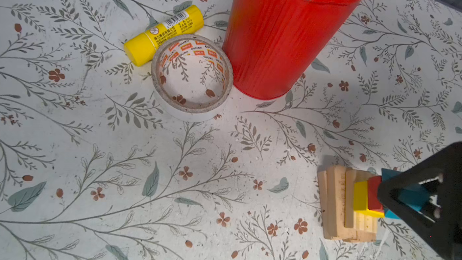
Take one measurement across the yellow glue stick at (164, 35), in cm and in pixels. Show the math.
True size ≈ 9.9 cm
Edges: (129, 57), (201, 13)
Size in the image = sqrt((201 - 129)^2 + (57 - 13)^2) = 84 px
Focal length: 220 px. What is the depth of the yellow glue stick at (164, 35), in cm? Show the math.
Distance from the camera = focal length * true size / size in the image = 220 * 9.9 / 84 = 25.9 cm
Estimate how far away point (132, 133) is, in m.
0.241
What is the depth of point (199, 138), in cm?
25.7
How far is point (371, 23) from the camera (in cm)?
36.6
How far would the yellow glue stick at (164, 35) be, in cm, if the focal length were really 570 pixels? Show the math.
Distance from the camera = focal length * true size / size in the image = 570 * 9.9 / 84 = 67.2 cm
